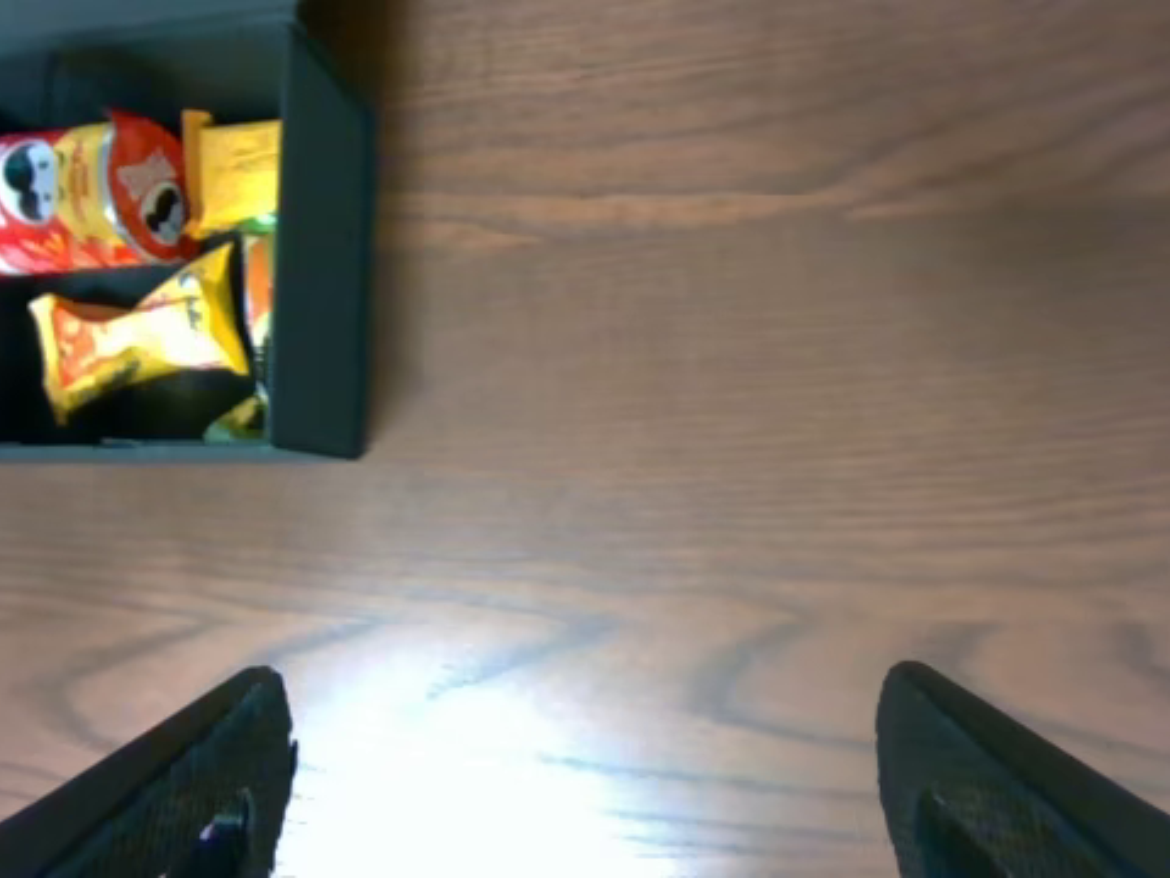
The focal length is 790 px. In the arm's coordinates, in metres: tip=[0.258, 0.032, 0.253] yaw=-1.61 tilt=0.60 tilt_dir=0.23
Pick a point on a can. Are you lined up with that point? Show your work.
Can: pixel (52, 203)
Going straight down, the gripper lands at: (680, 599)
Error right in the image ≈ -0.273 m
Error up in the image ≈ 0.173 m
Image right, in the arm's axes = (cos(yaw), sin(yaw)) = (cos(-1.61), sin(-1.61)) = (-0.039, -0.999)
Image up, in the arm's axes = (-sin(yaw), cos(yaw)) = (0.999, -0.039)
Move = error right * image right + error up * image up = -0.273 * (-0.039, -0.999) + 0.173 * (0.999, -0.039) = (0.183, 0.266) m
New position = tip + move = (0.258, 0.032) + (0.183, 0.266) = (0.441, 0.298) m
Length of the move = sqrt(0.183^2 + 0.266^2) = 0.323 m
Lined up (within 0.02 m)? 0.323 >= 0.02, so no
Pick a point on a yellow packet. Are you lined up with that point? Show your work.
Yellow packet: pixel (110, 345)
Going straight down, the gripper lands at: (680, 599)
Error right in the image ≈ -0.263 m
Error up in the image ≈ 0.116 m
Image right, in the arm's axes = (cos(yaw), sin(yaw)) = (cos(-1.61), sin(-1.61)) = (-0.039, -0.999)
Image up, in the arm's axes = (-sin(yaw), cos(yaw)) = (0.999, -0.039)
Move = error right * image right + error up * image up = -0.263 * (-0.039, -0.999) + 0.116 * (0.999, -0.039) = (0.126, 0.258) m
New position = tip + move = (0.258, 0.032) + (0.126, 0.258) = (0.384, 0.290) m
Length of the move = sqrt(0.126^2 + 0.258^2) = 0.287 m
Lined up (within 0.02 m)? 0.287 >= 0.02, so no
